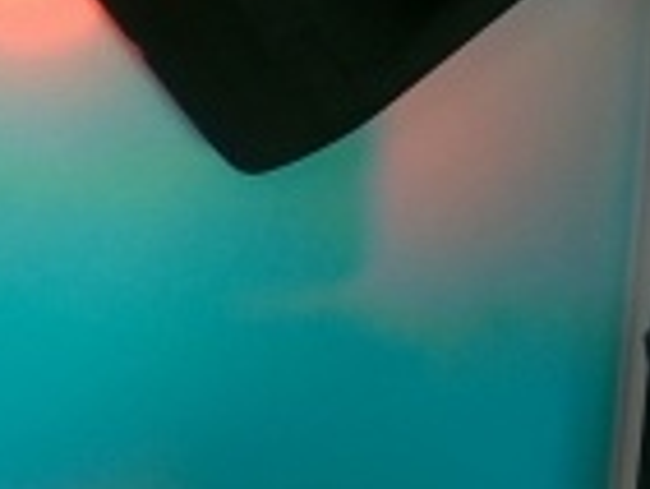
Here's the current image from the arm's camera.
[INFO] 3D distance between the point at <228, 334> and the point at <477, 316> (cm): 2
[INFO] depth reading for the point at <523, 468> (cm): 9
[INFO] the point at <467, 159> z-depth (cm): 8
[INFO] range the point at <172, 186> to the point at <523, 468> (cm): 4
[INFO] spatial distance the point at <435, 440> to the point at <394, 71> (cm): 3
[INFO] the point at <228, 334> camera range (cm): 8
